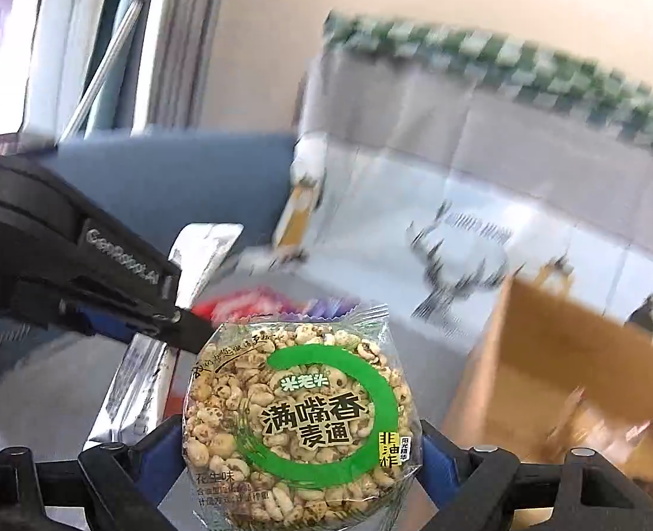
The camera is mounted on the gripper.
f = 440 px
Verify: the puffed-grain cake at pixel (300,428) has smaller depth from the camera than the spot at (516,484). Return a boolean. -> False
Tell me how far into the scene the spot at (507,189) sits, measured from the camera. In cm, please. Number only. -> 65.9
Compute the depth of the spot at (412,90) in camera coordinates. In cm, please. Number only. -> 70.3
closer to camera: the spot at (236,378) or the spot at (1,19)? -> spot at (236,378)
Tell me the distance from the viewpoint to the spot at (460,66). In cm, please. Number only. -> 65.7
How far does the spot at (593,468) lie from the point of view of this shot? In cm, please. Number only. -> 7.3
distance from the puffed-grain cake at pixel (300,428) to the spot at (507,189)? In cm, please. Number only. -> 64.4
